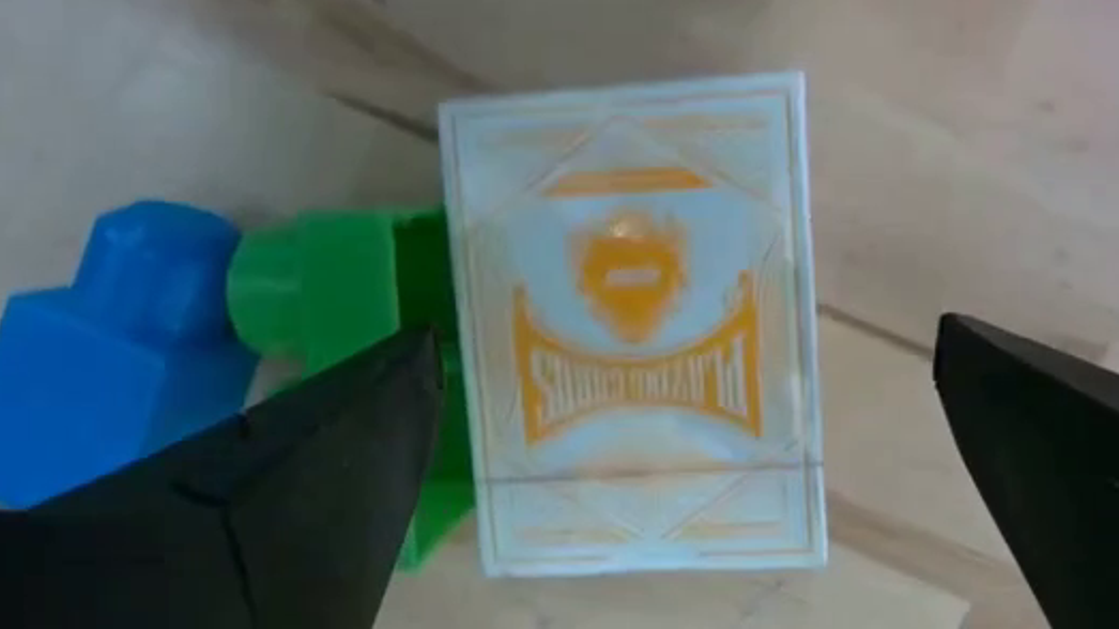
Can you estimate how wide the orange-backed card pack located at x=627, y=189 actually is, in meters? About 0.064m, judging by the image.
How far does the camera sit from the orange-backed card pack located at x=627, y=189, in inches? About 4.9in from the camera.
